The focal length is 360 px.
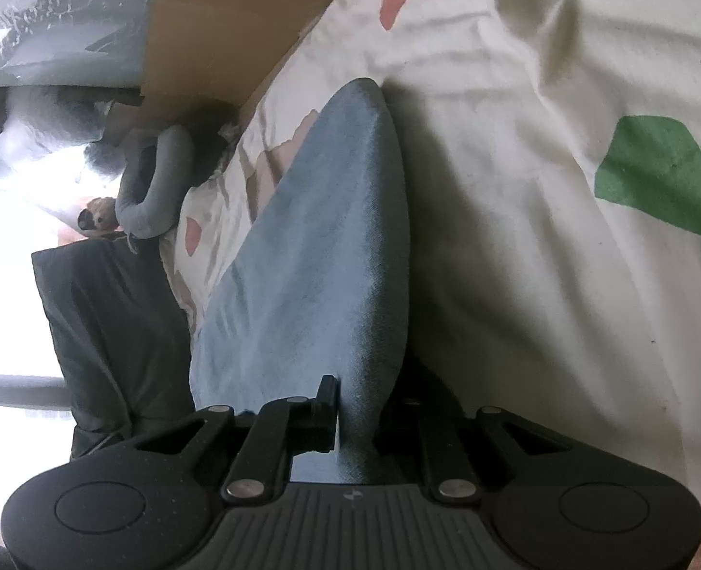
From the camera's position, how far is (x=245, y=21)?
0.371 meters

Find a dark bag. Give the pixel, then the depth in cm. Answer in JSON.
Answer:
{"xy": [107, 334], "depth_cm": 72.9}

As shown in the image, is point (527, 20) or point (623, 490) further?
point (527, 20)

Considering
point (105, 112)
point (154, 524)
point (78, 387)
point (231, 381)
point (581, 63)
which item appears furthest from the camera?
point (78, 387)

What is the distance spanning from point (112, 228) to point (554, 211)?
38.43 inches

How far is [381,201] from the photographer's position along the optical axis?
0.472ft

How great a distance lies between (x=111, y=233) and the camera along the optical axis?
2.563 feet

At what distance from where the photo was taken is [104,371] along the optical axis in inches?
28.55

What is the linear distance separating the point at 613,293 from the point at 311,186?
0.180 m

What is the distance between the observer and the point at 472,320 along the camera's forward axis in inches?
5.65

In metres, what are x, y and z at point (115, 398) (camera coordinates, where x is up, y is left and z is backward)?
(-0.279, 0.603, -0.735)

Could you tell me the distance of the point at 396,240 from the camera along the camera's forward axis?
0.136m

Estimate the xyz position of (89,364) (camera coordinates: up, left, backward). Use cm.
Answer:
(-19.3, 67.3, -72.2)

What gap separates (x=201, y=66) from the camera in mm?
485

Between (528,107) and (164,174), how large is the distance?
69.5 centimetres

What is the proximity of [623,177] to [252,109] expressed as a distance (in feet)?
1.990

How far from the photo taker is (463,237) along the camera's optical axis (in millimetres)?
151

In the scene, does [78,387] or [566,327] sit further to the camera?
[78,387]
